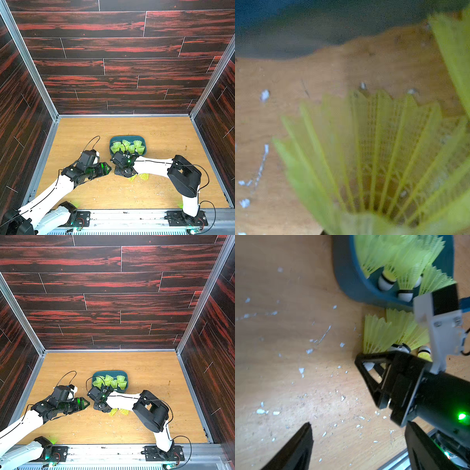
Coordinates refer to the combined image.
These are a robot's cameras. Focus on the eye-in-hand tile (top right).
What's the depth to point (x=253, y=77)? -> Close to 4.3 in.
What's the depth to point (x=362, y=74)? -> Close to 3.5 in.
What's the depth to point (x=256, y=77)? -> Close to 4.3 in.
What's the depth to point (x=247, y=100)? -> Close to 4.4 in.
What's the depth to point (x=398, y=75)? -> Close to 3.3 in.
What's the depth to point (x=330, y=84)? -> Close to 3.7 in.
